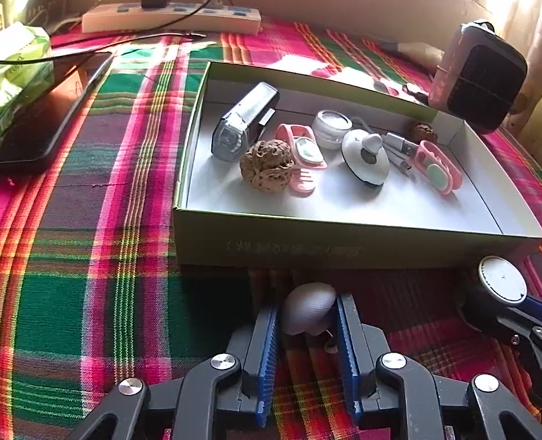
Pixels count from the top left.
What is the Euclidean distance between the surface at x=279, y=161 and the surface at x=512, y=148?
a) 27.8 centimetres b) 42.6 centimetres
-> b) 42.6 centimetres
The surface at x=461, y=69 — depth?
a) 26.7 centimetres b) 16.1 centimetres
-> a) 26.7 centimetres
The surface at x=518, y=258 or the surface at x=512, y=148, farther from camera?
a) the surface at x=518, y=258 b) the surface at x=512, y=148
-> b) the surface at x=512, y=148
